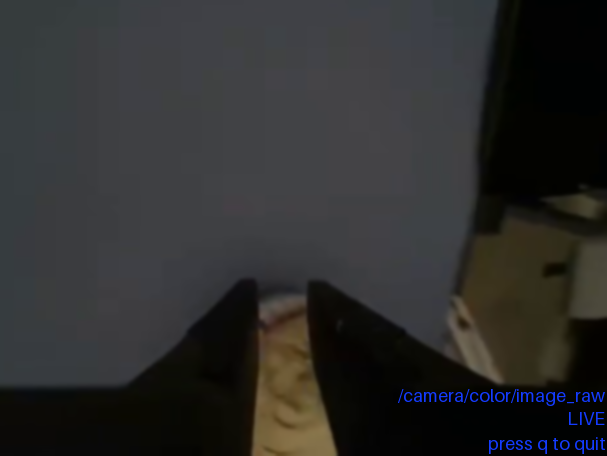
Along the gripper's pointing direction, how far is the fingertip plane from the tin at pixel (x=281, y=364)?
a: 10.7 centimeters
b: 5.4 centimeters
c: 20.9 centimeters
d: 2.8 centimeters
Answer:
b: 5.4 centimeters
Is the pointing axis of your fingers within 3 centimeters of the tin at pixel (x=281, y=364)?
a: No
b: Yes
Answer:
a: No
